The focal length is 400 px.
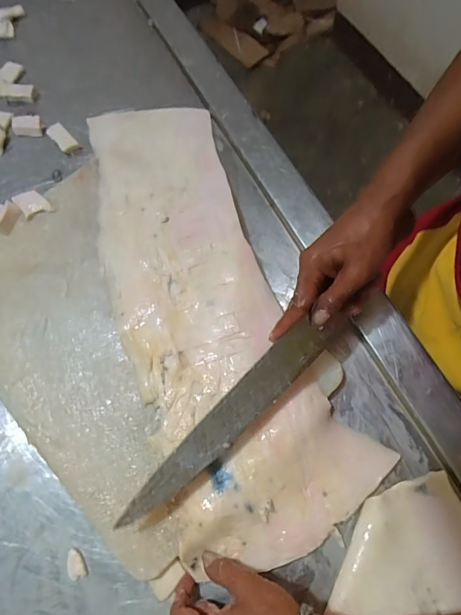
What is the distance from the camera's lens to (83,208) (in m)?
0.522

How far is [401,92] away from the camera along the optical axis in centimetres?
150.9

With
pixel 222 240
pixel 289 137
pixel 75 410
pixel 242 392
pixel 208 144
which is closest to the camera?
pixel 242 392

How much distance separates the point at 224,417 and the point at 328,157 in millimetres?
1415

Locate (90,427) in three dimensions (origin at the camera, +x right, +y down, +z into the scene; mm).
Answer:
(-150, 129, 429)

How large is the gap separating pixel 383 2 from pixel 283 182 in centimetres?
138.9

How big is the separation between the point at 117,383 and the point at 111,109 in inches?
16.81

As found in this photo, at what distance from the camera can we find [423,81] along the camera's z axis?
1461 millimetres

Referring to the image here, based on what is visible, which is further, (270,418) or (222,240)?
(222,240)

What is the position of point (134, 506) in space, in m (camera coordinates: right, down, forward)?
(-0.088, 0.183, 0.367)

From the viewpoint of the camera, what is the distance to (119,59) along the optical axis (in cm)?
64.8

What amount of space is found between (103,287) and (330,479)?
0.330 m

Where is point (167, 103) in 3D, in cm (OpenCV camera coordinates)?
(-9.5, -31.0, 60.7)

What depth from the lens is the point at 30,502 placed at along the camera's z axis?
0.423 metres

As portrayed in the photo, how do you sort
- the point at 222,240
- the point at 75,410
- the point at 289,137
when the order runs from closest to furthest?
the point at 75,410 < the point at 222,240 < the point at 289,137

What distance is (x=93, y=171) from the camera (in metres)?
0.539

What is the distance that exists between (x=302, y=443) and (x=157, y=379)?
0.545ft

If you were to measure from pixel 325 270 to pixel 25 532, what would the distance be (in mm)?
403

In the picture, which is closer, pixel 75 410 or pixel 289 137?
pixel 75 410

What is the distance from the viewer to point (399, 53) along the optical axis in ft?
4.897

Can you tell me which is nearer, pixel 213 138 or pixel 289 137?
pixel 213 138

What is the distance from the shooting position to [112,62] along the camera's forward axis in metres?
0.641

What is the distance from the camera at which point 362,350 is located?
460mm
